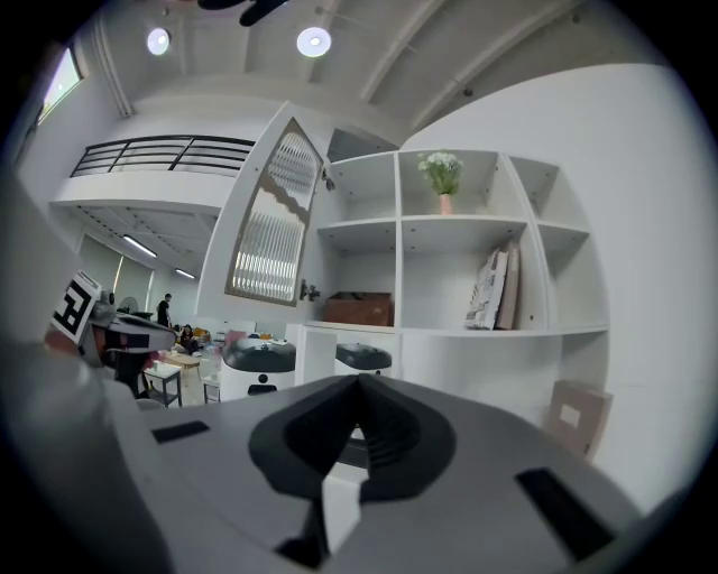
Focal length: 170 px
How far away does the point at (490, 290) sit from the point where this was shot?
Options: 42.0 cm | 59.4 cm | 84.0 cm | 118.7 cm
42.0 cm
Out of the point at (449, 179) and the point at (432, 145), which one is the farther away?
Options: the point at (449, 179) | the point at (432, 145)
the point at (432, 145)
Can you estimate how far the point at (432, 145) is from the point at (490, 290)?
Options: 186.0 cm | 110.2 cm | 313.8 cm | 65.3 cm
186.0 cm
Say the depth of the point at (233, 212).
Options: 26.5 cm | 55.2 cm
26.5 cm
The point at (460, 260) is less than 30 cm from camera, true?
Options: Yes | No
No
Given 40 cm, is the point at (240, 277) nearer the camera than that?
Options: No | Yes
Yes
At what distance from the camera does the point at (217, 288) appear?
Options: 24.5 cm | 208.4 cm | 102.1 cm | 50.0 cm
24.5 cm
